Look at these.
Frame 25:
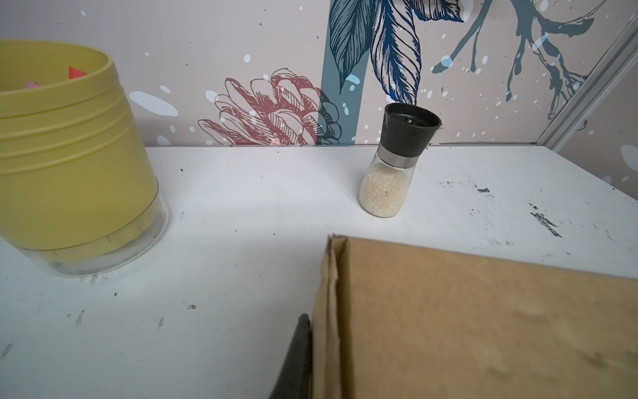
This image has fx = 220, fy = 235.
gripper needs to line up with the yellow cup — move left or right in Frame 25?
left
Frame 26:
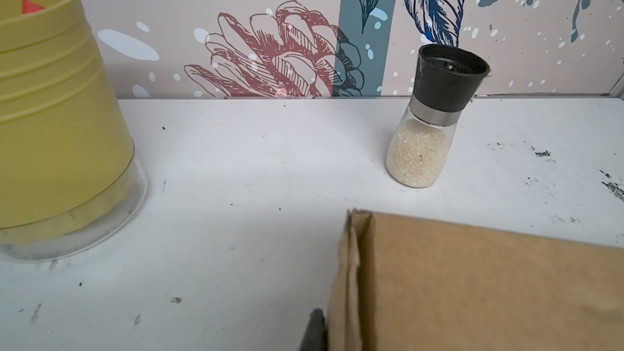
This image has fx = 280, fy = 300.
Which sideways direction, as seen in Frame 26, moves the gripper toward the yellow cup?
left
